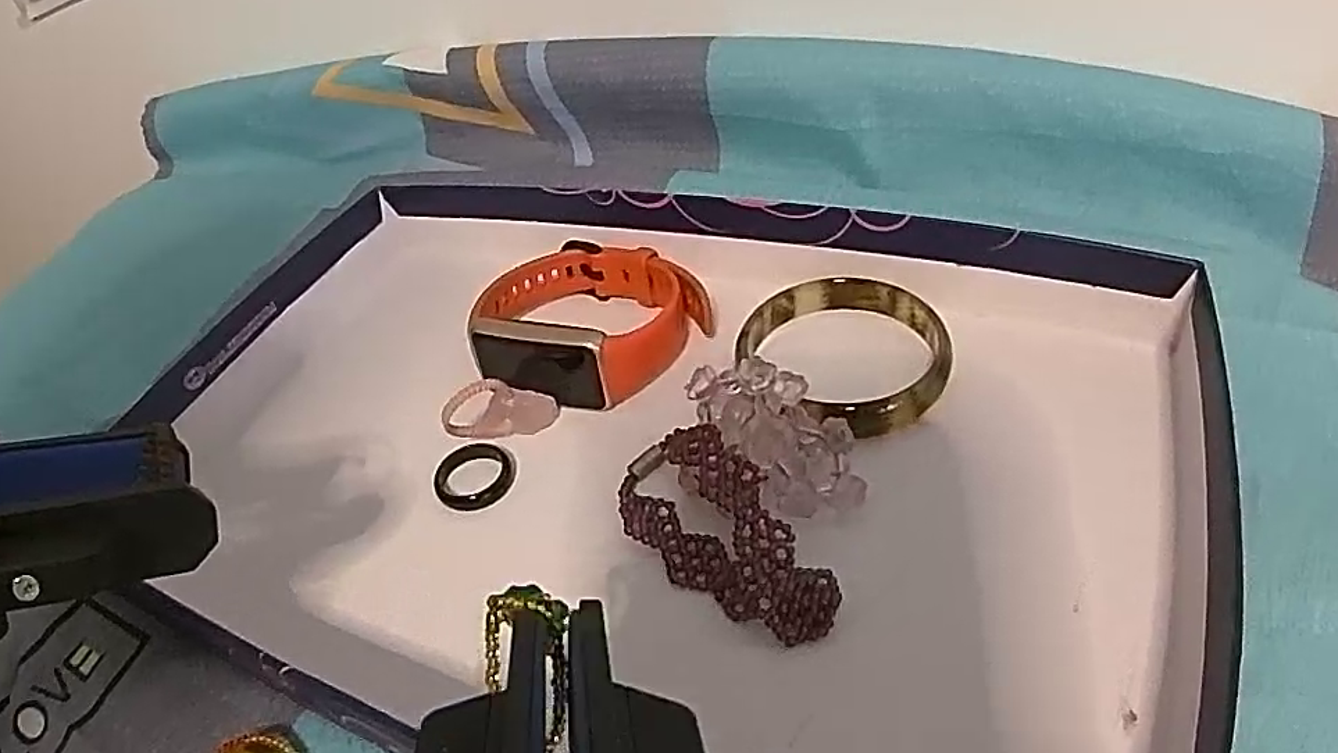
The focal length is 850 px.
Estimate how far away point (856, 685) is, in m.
0.162
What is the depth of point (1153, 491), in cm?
17.2
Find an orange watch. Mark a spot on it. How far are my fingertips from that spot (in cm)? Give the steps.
Where the fingertips would meet: pixel (553, 658), depth ≈ 12.9 cm
Orange watch: pixel (593, 370), depth ≈ 23.1 cm
Ahead = object depth − fingertip depth = 23.1 − 12.9 = 10.2 cm
Right of the fingertips ≈ 1.2 cm
Down from the fingertips ≈ -5.1 cm
Straight-line distance = √(ahead² + right² + down²) = √(10.2² + 1.2² + (-5.1)²) = 11.5 cm
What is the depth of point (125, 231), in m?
0.472
